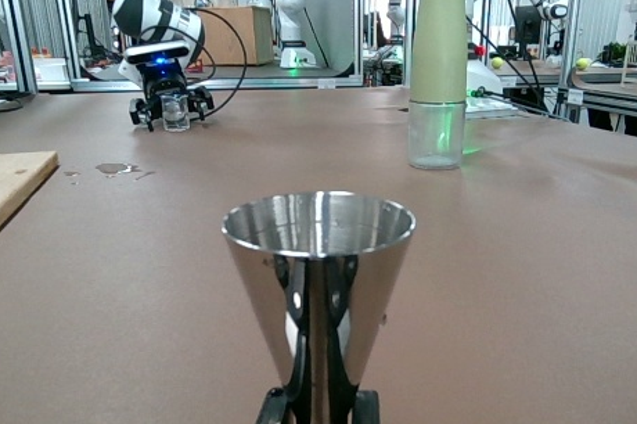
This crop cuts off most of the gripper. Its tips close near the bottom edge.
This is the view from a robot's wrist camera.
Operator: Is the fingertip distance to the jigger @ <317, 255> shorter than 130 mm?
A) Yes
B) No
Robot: A
